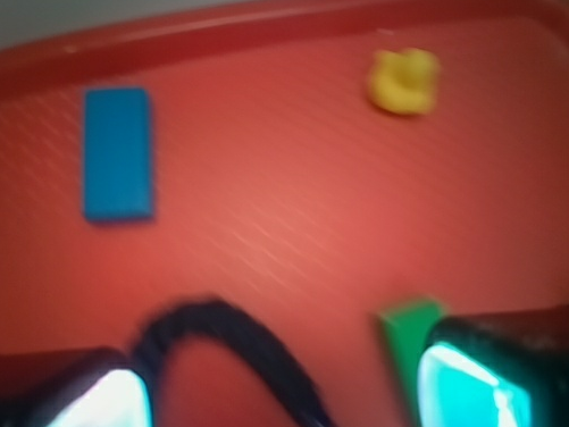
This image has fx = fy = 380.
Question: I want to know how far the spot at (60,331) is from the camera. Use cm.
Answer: 16.0 cm

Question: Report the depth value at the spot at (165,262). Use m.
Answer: 0.172 m

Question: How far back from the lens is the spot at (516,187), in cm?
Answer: 20.3 cm

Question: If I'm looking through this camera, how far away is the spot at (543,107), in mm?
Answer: 218 mm

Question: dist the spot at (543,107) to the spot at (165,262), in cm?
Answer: 23.3 cm

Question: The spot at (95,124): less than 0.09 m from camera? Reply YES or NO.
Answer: NO

